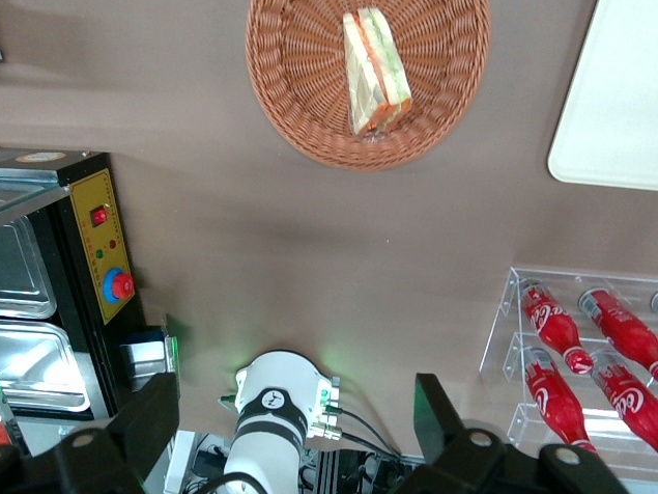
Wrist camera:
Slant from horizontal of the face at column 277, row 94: 60 degrees
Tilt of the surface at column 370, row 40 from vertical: 41 degrees
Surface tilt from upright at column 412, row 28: 89 degrees
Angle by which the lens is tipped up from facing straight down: 26 degrees
